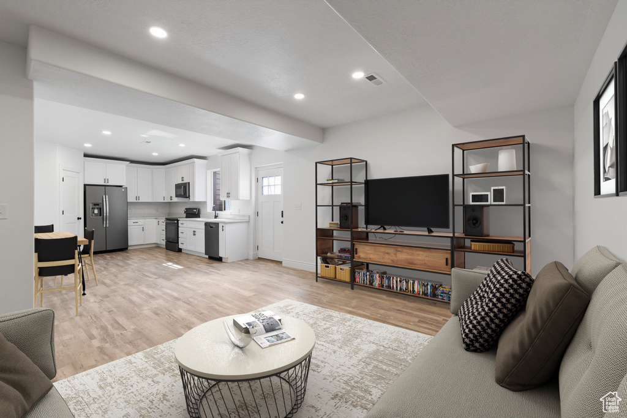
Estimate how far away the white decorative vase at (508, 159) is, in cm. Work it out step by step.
Edge pixels: (507, 148), (507, 170)
Physical size ≈ 23.6 cm
Apparent size = 170 - 148 = 22 px
Focal length ≈ 300 px
Distance = focal length × physical size / apparent size = 300 × 23.6 / 22 = 321.8 cm
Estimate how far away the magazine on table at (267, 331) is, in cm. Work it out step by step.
Edge pixels: (233, 320), (294, 338)
Physical size ≈ 40.0 cm
Apparent size = √((294 - 233)² + (338 - 320)²) = 64 px
Distance = focal length × physical size / apparent size = 300 × 40.0 / 64 = 187.5 cm
